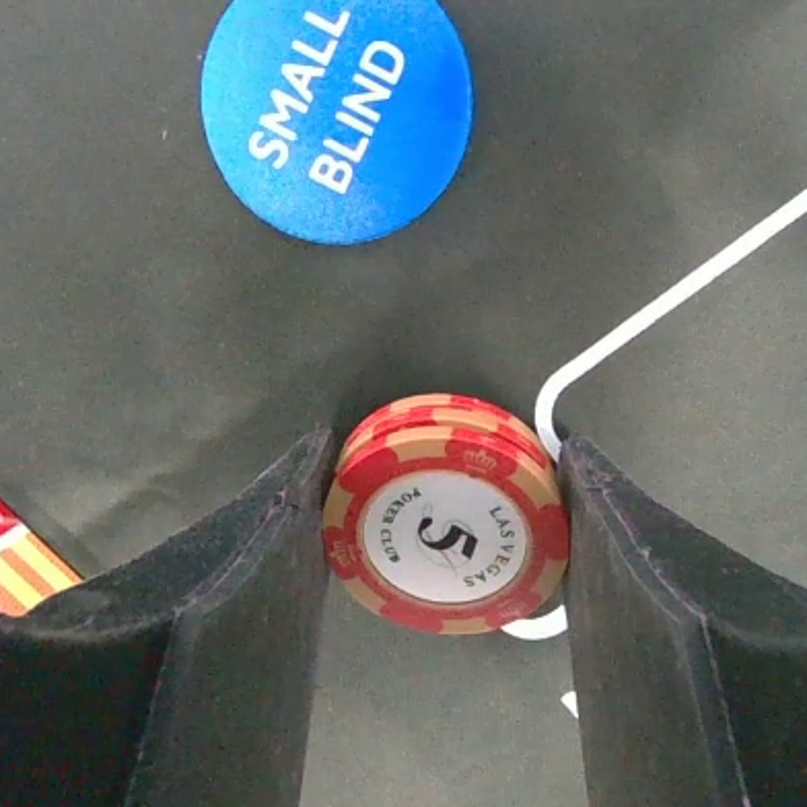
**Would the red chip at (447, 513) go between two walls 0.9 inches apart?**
no

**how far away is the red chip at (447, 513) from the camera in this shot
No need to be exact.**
5 inches

